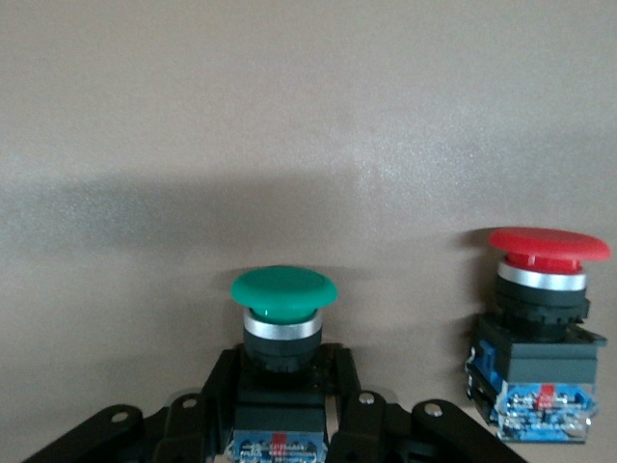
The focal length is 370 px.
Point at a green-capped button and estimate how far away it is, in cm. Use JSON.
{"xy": [283, 294], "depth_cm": 12.5}
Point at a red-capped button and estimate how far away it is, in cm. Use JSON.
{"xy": [536, 250], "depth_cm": 12.5}
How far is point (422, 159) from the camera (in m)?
0.15
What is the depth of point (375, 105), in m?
0.15
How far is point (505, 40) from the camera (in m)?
0.15
